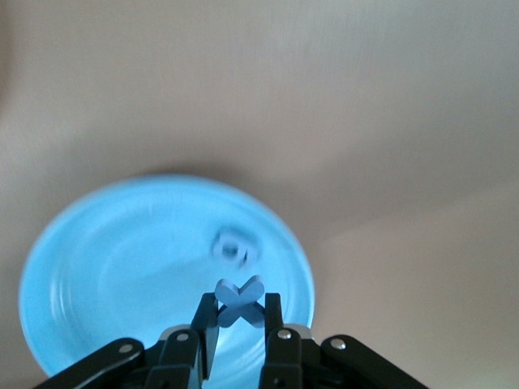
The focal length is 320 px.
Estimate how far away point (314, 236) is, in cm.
24.1
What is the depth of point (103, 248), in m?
0.212
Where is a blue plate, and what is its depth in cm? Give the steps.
Position in the image: (125, 262)
Edge pixels: (20, 290), (295, 238)
Apparent size = √((295 − 20)² + (290 − 238)²) = 280 px
Real size ≈ 18.0 cm
Depth = focal length × real size ÷ apparent size = 320 × 18.0 ÷ 280 = 20.6 cm
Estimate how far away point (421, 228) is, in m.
0.250
